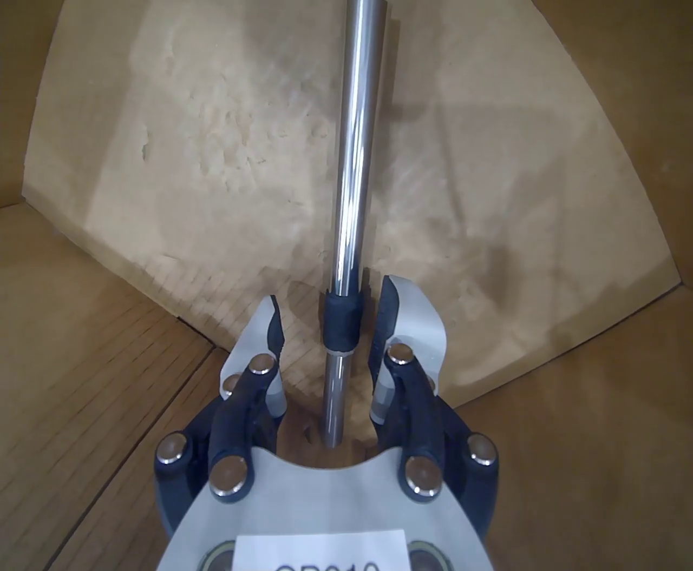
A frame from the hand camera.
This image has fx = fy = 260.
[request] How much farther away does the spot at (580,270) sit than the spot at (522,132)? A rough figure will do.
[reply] 2cm
